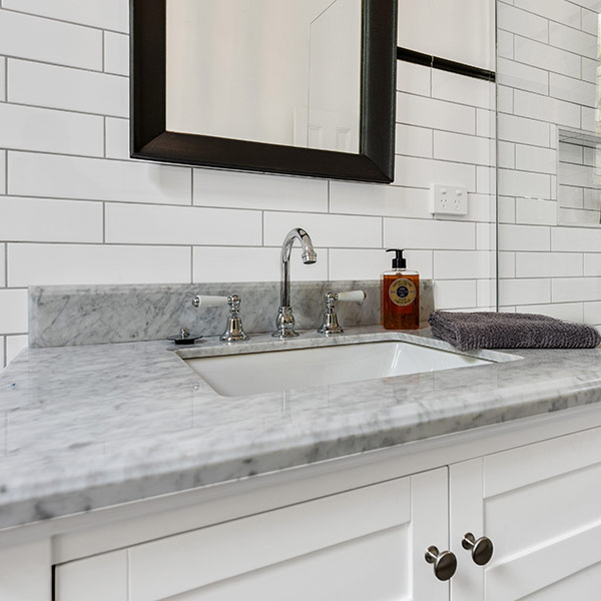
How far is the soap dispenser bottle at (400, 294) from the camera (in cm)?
111.4
